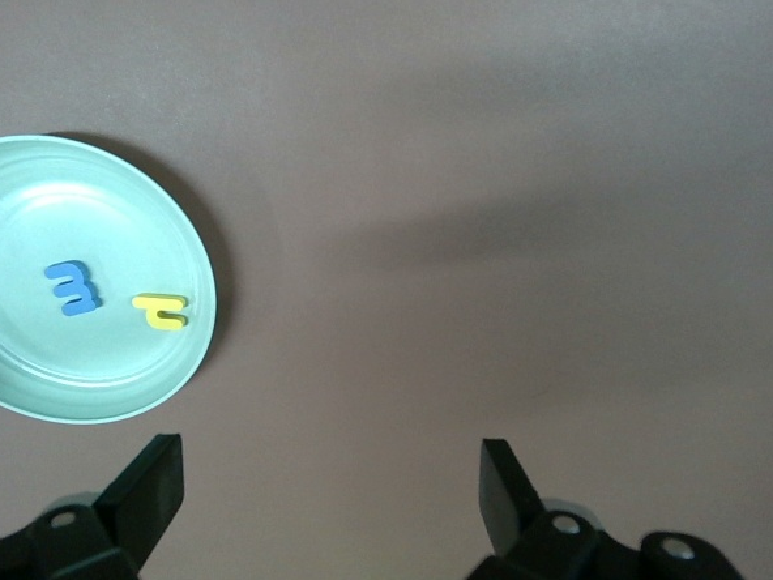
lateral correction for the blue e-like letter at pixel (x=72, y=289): Left
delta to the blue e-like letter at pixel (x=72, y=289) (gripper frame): Left 188 millimetres, up 35 millimetres, forward 181 millimetres
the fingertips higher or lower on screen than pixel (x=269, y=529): Higher
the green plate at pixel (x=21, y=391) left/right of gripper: Left
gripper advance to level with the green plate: 190 millimetres
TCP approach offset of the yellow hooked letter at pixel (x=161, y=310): 189 millimetres
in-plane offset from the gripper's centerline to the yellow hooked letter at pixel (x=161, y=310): Left 131 millimetres, up 19 millimetres
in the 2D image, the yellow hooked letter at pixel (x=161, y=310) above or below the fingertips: Above
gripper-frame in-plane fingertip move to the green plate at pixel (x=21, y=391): Left 235 millimetres, down 40 millimetres
